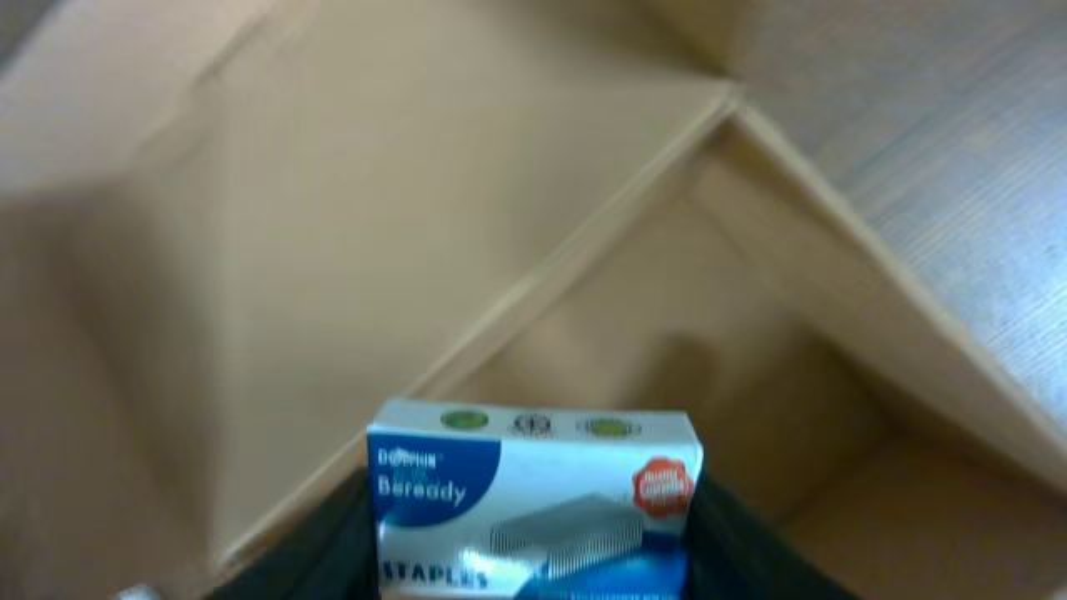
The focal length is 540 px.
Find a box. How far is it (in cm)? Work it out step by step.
Pixel: (530, 499)
Endpoints: (374, 495), (687, 510)
Span in the image = √((687 - 374)² + (510 - 495)²) = 313 px
Real span ≈ 4.8 cm
Distance from the camera = focal length · real span / span in the image = 540 · 4.8 / 313 = 8.3 cm
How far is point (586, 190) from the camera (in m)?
0.135
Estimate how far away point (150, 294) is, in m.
0.174
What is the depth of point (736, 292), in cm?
22.3
